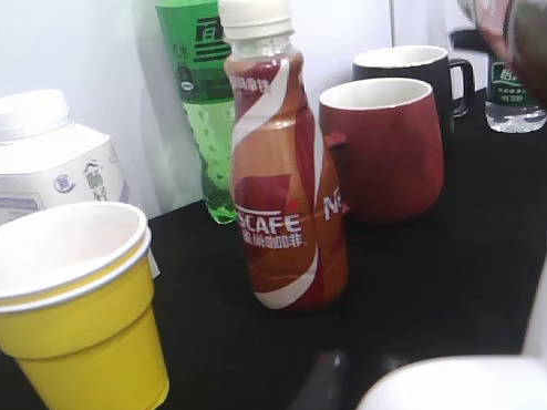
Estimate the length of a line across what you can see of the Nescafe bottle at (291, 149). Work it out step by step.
Actual span ≈ 4.5 cm
Edge pixels: (232, 160), (323, 144)
Span in pixels = sqrt((323 - 232)^2 + (160 - 144)^2) = 92 px
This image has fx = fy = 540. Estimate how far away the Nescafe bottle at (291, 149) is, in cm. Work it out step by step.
Distance from the camera = focal length * actual span / span in pixels = 540 * 4.5 / 92 = 26.4 cm
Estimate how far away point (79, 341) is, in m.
0.20
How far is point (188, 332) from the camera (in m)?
0.29
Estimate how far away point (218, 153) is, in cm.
36.7
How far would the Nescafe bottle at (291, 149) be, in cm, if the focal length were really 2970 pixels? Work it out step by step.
Distance from the camera = focal length * actual span / span in pixels = 2970 * 4.5 / 92 = 145.3 cm
